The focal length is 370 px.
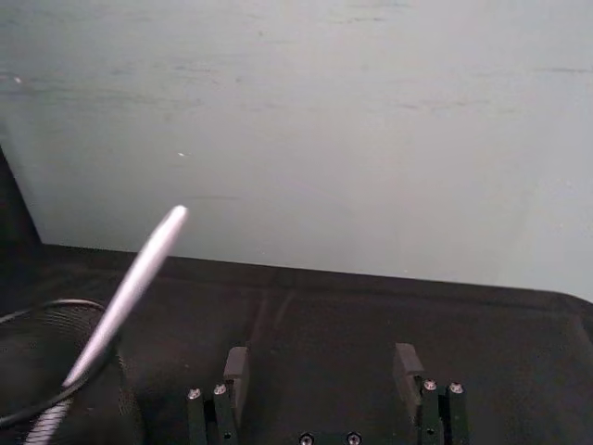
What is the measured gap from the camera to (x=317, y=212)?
28.86 inches

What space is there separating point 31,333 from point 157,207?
598 millimetres

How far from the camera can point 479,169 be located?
0.637m

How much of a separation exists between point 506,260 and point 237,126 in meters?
0.579

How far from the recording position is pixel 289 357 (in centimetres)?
31.3

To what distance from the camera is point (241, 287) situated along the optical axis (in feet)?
1.286

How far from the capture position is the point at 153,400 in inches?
11.10

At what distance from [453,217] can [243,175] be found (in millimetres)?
412

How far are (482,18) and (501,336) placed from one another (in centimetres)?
46.9

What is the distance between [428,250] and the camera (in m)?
0.727

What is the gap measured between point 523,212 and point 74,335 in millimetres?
705

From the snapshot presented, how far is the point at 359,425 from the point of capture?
26.1 centimetres

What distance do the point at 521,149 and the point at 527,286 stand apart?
0.289 metres

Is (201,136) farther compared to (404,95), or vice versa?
(201,136)

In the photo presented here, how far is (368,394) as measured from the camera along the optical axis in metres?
0.281

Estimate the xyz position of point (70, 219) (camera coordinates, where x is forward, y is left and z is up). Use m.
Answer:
(0.860, 0.534, 0.010)

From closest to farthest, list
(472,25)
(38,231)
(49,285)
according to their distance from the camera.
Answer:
(49,285), (472,25), (38,231)

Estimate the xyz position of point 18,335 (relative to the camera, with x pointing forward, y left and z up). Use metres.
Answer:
(0.223, 0.171, -0.069)

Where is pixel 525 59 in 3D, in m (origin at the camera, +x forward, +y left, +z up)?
(0.553, -0.352, 0.250)

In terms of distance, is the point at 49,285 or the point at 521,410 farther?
the point at 49,285

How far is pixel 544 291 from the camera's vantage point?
37.4 centimetres

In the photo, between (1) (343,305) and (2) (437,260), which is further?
(2) (437,260)

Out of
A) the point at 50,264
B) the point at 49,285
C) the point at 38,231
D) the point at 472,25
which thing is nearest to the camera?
the point at 49,285
